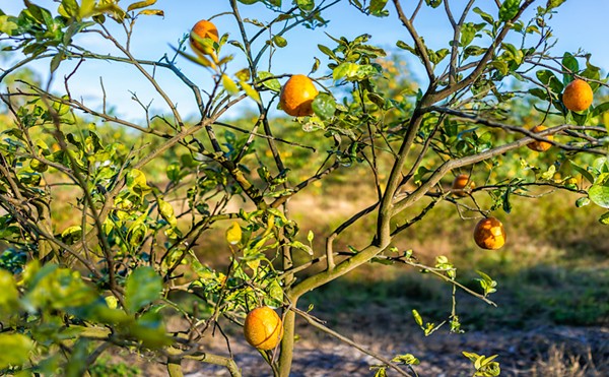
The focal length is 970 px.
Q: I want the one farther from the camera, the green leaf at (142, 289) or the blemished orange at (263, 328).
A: the blemished orange
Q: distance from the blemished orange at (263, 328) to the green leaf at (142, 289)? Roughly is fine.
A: ~0.5 metres
